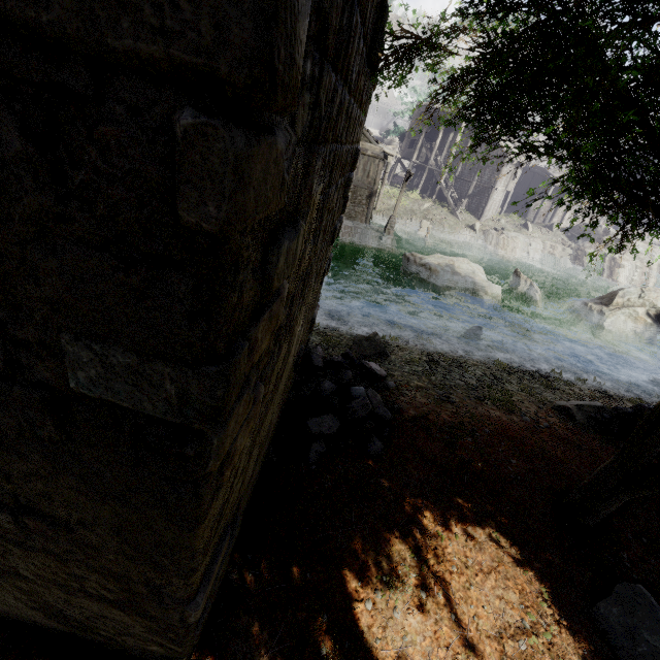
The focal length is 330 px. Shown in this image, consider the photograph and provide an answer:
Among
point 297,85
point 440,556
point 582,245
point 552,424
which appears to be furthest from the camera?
point 582,245

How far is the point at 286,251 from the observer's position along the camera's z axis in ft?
6.22

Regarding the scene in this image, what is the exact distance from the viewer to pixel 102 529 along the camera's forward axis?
2.14 meters

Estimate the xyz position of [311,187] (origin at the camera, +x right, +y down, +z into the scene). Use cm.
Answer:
(-13, -103, 238)

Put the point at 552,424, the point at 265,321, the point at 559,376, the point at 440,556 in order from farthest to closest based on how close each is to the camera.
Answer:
1. the point at 559,376
2. the point at 552,424
3. the point at 440,556
4. the point at 265,321

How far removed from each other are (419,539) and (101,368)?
5.29 metres

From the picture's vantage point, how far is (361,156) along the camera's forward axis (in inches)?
1045

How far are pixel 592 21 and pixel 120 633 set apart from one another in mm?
7208

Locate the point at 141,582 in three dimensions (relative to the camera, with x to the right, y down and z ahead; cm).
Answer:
(-142, 190, 248)

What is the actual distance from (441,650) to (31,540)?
451 cm

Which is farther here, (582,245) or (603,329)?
(582,245)

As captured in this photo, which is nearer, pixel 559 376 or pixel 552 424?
pixel 552 424

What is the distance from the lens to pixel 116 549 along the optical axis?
7.39ft

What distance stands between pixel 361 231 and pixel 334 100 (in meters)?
25.5

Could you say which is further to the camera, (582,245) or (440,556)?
(582,245)

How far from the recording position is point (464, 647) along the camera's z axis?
4.04 metres

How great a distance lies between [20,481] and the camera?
1987 mm

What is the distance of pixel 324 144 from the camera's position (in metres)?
2.44

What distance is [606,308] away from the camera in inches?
791

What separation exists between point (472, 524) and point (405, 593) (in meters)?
1.72

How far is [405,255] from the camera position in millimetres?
22469

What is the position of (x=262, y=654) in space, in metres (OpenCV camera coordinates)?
(-0.74, 3.58, 3.64)

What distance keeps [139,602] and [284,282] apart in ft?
9.30
